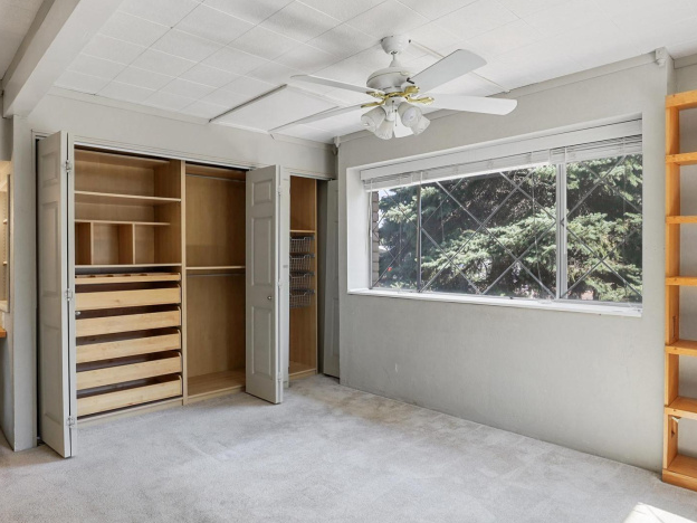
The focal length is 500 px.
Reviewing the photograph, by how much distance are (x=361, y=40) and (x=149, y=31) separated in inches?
44.0

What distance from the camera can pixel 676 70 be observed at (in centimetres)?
302

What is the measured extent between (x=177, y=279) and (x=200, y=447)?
1.45 m

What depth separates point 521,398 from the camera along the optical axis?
356 centimetres

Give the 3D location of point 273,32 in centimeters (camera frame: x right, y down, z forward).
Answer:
(-40, -119, 259)

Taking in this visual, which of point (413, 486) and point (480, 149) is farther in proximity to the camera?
point (480, 149)

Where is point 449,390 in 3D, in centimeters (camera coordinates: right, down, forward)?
(79, 102, 397)

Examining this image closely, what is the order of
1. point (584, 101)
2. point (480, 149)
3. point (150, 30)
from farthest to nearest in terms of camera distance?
point (480, 149) > point (584, 101) > point (150, 30)

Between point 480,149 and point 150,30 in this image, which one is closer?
point 150,30

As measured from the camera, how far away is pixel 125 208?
417 cm

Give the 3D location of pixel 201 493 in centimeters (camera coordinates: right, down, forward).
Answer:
(-79, 124, 264)

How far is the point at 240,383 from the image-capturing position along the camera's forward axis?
461cm

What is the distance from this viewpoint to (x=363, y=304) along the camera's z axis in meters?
4.66

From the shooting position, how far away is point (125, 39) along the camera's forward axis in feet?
8.70

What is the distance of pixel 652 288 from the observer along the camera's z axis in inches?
117

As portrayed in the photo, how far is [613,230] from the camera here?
3.39 m

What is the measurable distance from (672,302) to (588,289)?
607mm

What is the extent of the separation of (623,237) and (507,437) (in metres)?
1.55

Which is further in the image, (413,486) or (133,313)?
(133,313)

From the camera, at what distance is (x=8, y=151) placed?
324 centimetres

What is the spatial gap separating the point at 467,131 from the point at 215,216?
2512 mm

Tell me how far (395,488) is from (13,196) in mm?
3037

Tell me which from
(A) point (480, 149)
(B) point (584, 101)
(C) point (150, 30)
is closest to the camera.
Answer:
(C) point (150, 30)
